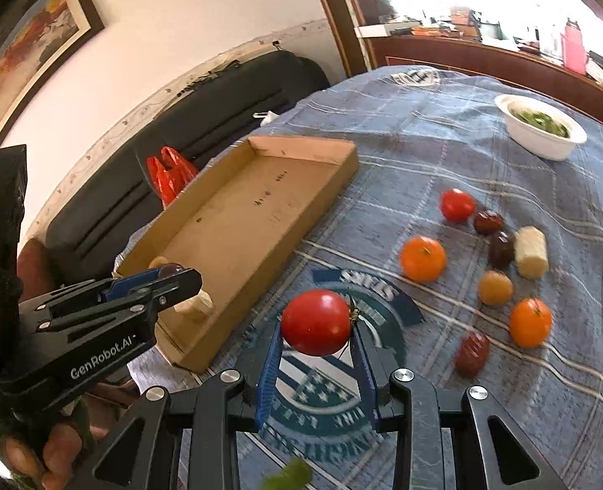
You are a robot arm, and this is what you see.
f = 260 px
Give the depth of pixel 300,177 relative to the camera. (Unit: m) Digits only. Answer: 0.330
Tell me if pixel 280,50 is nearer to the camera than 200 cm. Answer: yes
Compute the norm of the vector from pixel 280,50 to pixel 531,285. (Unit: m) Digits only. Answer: 1.479
